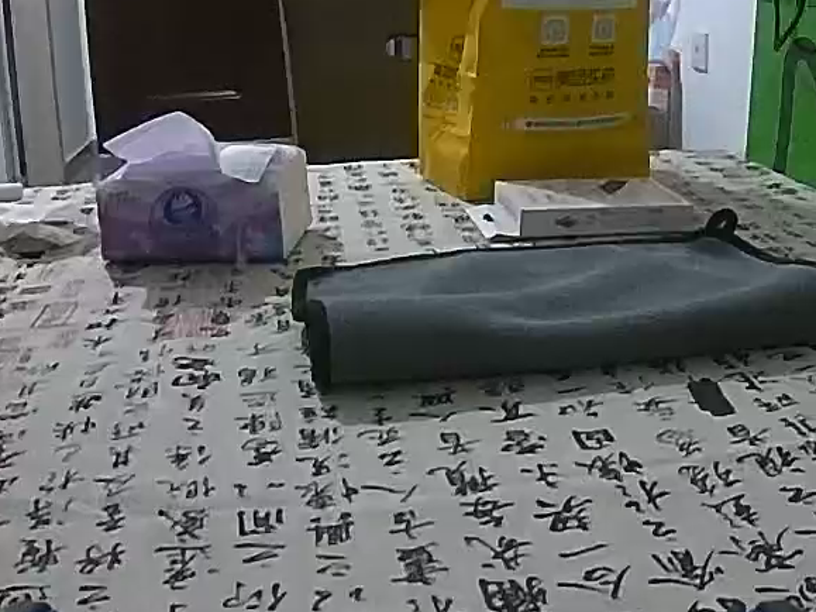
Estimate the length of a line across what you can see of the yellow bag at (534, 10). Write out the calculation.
Real span ≈ 19.2 cm
Endpoints: (421, 9), (647, 11)
Apparent span = √((647 − 421)² + (11 − 9)²) = 226 px
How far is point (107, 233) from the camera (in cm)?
72.0
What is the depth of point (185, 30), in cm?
475.6
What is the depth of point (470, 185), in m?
0.856
